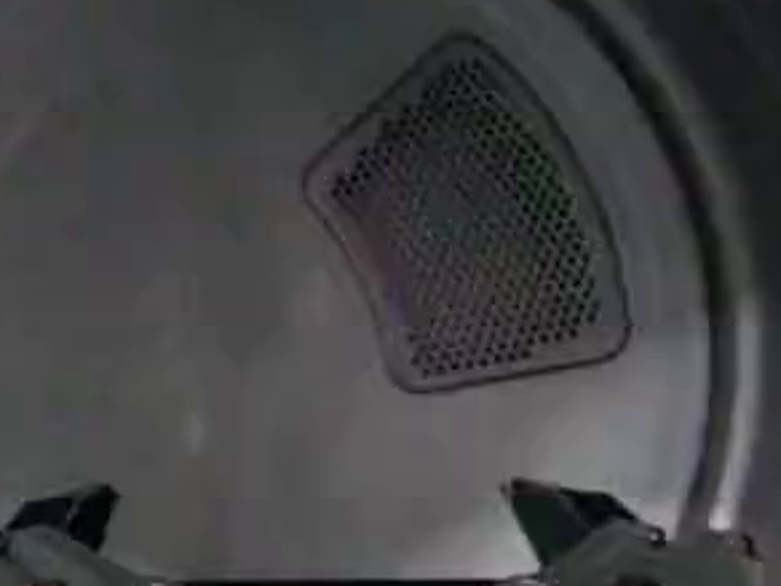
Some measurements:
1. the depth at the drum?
about 21.4 inches
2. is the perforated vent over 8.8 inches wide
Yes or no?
no
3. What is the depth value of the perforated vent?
about 21.0 inches
